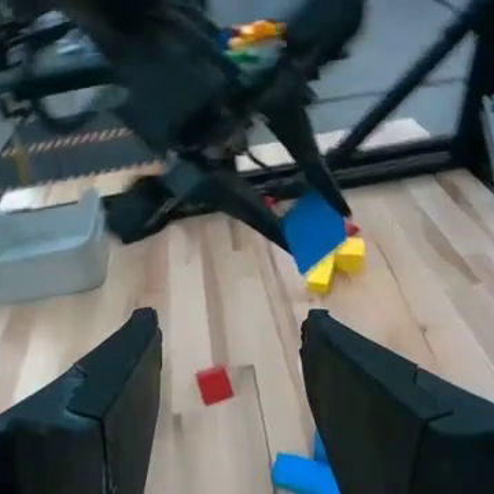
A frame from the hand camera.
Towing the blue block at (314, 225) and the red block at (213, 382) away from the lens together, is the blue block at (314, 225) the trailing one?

Yes

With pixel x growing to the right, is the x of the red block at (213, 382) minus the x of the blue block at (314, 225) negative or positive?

Negative

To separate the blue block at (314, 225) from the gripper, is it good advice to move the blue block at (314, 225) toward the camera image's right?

Yes

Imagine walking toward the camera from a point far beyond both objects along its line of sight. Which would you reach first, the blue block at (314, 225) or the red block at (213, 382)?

The red block

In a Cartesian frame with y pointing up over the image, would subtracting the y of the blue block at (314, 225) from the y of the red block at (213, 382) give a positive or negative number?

Negative

